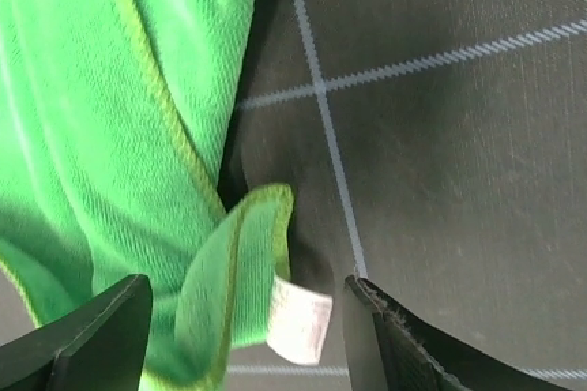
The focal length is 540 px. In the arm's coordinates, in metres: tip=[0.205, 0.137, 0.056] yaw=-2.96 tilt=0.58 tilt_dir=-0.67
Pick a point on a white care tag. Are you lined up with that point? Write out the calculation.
White care tag: pixel (298, 309)
Going straight down, the gripper lands at: (288, 240)
Gap right in the picture ~ 0.007 m
Gap up in the picture ~ -0.022 m
Picture right, in the arm's axes = (cos(yaw), sin(yaw)) = (cos(-2.96), sin(-2.96)) = (-0.984, -0.181)
Picture up, in the arm's axes = (-sin(yaw), cos(yaw)) = (0.181, -0.984)
Move = gap right * picture right + gap up * picture up = 0.007 * (-0.984, -0.181) + (-0.022) * (0.181, -0.984) = (-0.011, 0.020) m
Goal = tip + move = (0.205, 0.137) + (-0.011, 0.020) = (0.194, 0.157) m
Distance to move = sqrt((-0.011)**2 + 0.020**2) = 0.023 m
Lined up (within 0.02 m)? 0.023 >= 0.02, so no
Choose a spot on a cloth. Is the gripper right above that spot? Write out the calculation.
Cloth: pixel (71, 157)
Going straight down, the gripper lands at: (288, 240)
Gap right in the picture ~ -0.077 m
Gap up in the picture ~ 0.022 m
Picture right, in the arm's axes = (cos(yaw), sin(yaw)) = (cos(-2.96), sin(-2.96)) = (-0.984, -0.181)
Picture up, in the arm's axes = (-sin(yaw), cos(yaw)) = (0.181, -0.984)
Move = gap right * picture right + gap up * picture up = -0.077 * (-0.984, -0.181) + 0.022 * (0.181, -0.984) = (0.080, -0.008) m
Goal = tip + move = (0.205, 0.137) + (0.080, -0.008) = (0.285, 0.129) m
Distance to move = sqrt(0.080**2 + (-0.008)**2) = 0.080 m
Lined up (within 0.02 m)? 0.080 >= 0.02, so no
